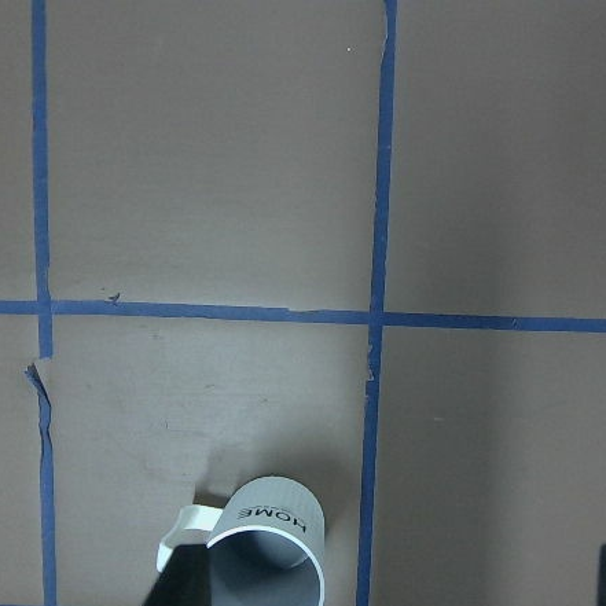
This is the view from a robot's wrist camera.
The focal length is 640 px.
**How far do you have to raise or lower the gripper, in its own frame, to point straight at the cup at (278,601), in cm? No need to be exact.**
It's 16 centimetres down.

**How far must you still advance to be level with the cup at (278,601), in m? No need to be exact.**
That'd be 0.27 metres.

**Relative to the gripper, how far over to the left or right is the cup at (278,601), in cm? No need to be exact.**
About 6 centimetres left.

